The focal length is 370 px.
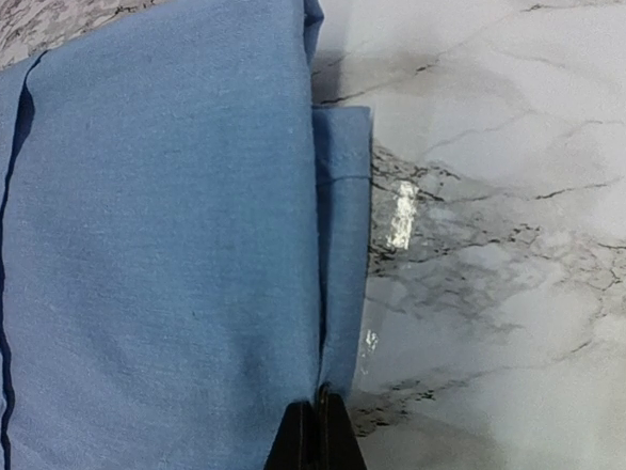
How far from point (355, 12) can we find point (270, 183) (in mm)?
71

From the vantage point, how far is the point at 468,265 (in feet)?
0.310

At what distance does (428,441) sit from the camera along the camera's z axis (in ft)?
0.296

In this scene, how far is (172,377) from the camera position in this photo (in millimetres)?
104

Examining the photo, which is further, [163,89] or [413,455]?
[163,89]

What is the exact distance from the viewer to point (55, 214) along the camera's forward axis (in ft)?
0.406

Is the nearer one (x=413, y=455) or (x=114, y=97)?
(x=413, y=455)

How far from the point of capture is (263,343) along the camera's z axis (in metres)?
0.098

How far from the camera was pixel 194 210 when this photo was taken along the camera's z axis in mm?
108

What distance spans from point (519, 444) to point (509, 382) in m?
0.021

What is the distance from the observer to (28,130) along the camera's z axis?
0.435 feet

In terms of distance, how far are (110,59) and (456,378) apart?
16.4 cm

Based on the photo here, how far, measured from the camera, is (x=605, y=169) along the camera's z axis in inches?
3.39

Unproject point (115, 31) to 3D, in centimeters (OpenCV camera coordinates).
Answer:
(-7.9, -8.2, 11.7)

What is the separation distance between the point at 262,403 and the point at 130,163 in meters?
0.090

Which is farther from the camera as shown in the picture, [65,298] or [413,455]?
[65,298]

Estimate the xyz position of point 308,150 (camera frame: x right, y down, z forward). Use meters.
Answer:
(-0.001, -0.023, 0.096)

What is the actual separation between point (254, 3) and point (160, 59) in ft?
0.130

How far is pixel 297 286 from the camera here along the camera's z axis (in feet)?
0.314

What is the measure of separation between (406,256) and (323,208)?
0.087 feet

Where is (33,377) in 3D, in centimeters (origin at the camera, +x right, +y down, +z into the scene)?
(-12.4, 6.4, 12.2)
